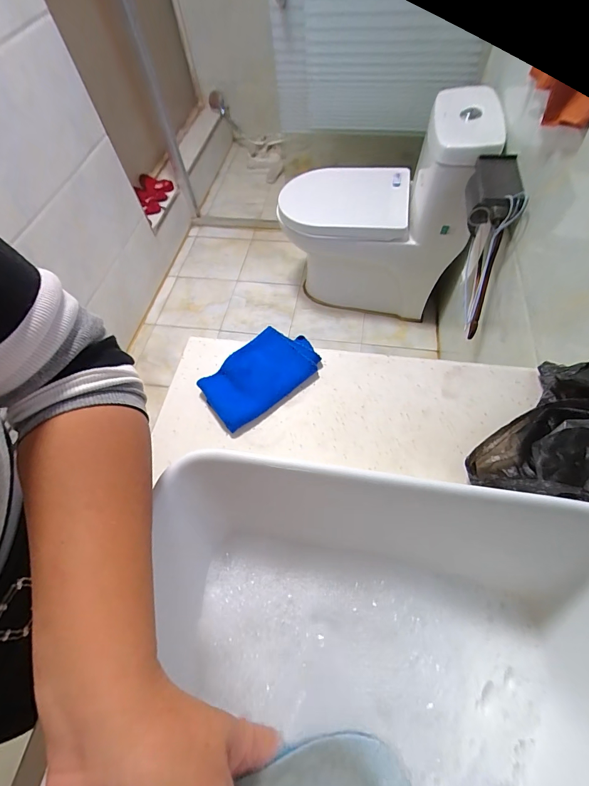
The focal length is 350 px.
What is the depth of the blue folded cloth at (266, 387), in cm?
46.3
